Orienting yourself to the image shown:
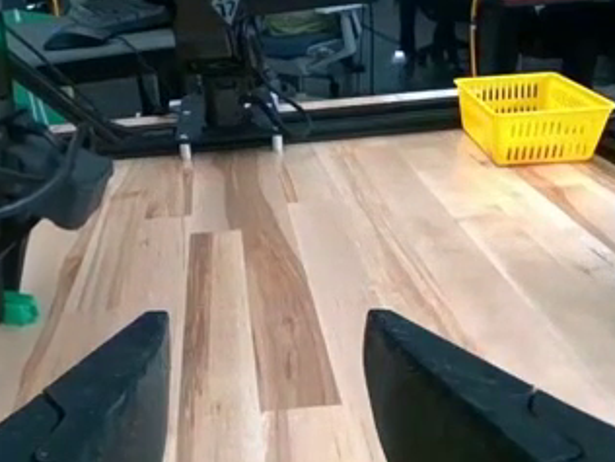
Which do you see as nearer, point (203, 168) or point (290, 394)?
point (290, 394)

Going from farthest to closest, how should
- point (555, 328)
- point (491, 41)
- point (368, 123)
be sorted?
point (491, 41) > point (368, 123) > point (555, 328)

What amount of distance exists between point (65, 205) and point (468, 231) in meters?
0.32

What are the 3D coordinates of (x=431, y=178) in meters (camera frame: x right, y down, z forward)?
(0.116, -0.051, 0.634)

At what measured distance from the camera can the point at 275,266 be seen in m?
0.48

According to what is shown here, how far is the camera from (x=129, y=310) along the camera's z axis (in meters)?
0.43

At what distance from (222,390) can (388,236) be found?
219 millimetres

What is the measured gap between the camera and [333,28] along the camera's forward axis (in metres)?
2.94

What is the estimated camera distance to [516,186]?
0.61 metres

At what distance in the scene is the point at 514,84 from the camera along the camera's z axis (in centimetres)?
75.7

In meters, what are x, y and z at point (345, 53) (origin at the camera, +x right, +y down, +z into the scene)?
(0.160, -0.805, 2.928)

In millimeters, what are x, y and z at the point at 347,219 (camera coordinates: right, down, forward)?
(32, -10, 553)

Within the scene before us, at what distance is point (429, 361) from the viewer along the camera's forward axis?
0.286 ft

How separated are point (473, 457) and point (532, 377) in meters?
0.31

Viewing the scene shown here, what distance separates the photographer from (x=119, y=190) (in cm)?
62.8

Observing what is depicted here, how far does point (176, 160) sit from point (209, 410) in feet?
1.37

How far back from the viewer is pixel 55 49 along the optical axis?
3.659ft

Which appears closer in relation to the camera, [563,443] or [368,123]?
[563,443]

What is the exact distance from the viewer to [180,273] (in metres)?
0.47

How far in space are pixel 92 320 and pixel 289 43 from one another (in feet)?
8.66

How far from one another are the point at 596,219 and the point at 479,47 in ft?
8.03

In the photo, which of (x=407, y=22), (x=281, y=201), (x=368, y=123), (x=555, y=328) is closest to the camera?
(x=555, y=328)

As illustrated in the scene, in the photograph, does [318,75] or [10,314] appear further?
[318,75]
